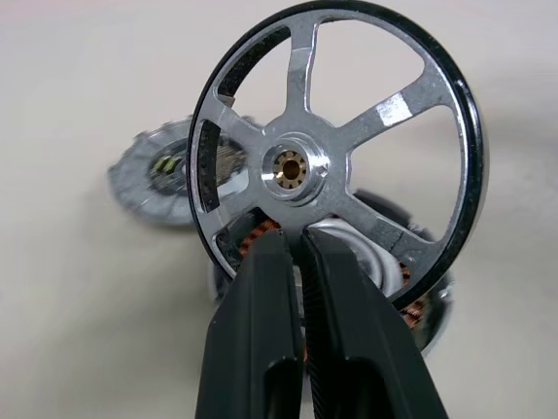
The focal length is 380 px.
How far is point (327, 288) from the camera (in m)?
0.069
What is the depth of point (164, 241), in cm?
20.2
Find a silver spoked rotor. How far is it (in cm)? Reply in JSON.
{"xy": [296, 154], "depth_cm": 9.8}
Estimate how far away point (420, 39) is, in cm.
8.5
